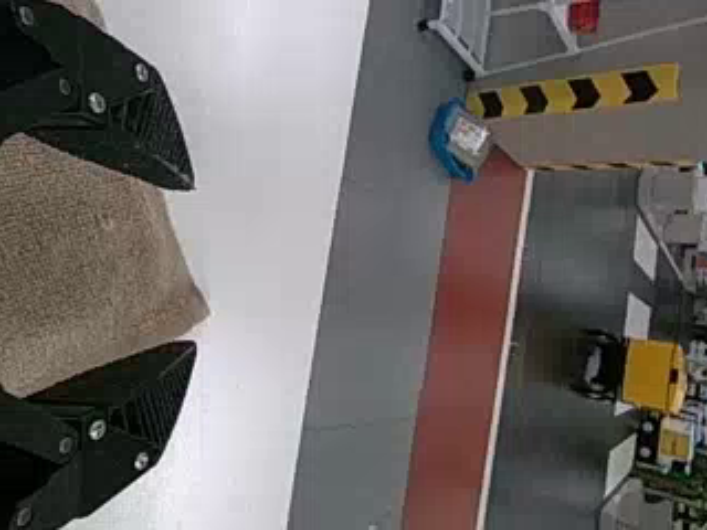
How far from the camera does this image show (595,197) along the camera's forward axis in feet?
13.314

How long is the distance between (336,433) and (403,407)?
1.287ft

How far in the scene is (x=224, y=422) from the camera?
0.267 meters

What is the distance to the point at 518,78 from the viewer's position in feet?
6.304

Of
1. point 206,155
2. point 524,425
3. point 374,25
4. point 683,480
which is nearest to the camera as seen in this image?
point 206,155

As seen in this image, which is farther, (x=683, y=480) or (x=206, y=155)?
(x=683, y=480)

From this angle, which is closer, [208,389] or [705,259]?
[208,389]

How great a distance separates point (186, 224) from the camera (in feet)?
0.794

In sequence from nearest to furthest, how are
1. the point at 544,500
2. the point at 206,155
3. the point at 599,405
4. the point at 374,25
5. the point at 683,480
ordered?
the point at 206,155 < the point at 374,25 < the point at 544,500 < the point at 599,405 < the point at 683,480

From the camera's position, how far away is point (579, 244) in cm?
379.7

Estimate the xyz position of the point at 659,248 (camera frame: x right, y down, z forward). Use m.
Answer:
(4.960, -0.269, 7.575)

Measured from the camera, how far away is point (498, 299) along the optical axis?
256.6 centimetres

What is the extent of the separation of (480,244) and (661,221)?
558.4 cm

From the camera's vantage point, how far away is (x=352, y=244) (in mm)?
1579

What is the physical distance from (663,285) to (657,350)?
535.0cm

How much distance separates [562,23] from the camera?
159.3cm

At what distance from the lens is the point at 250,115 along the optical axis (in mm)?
267

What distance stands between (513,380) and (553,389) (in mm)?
897

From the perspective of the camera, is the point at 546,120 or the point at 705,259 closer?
the point at 546,120

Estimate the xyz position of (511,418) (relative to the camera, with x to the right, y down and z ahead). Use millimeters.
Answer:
(960, 933, 2880)

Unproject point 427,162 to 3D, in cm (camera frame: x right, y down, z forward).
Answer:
(29.5, -40.8, 189.5)

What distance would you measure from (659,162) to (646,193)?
400.7cm

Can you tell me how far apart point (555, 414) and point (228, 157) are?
3919mm
